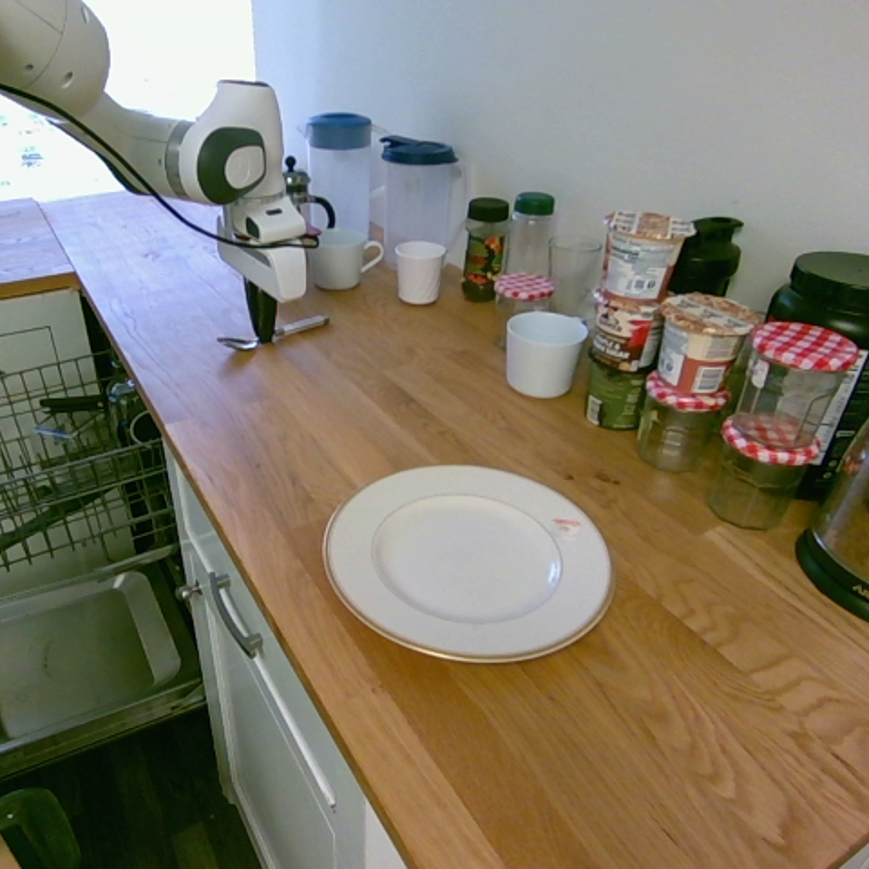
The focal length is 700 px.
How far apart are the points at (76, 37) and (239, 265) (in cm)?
42.6
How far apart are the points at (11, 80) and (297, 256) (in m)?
0.387
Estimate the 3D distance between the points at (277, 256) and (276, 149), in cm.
12.9
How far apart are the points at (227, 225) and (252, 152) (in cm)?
12.9
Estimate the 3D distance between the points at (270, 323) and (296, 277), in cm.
11.9
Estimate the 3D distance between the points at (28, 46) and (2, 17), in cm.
2.7
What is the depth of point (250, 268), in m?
0.955
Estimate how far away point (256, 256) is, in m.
0.932
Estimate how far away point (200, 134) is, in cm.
76.8
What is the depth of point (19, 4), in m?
0.525
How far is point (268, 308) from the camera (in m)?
0.978
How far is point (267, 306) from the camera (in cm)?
97.4
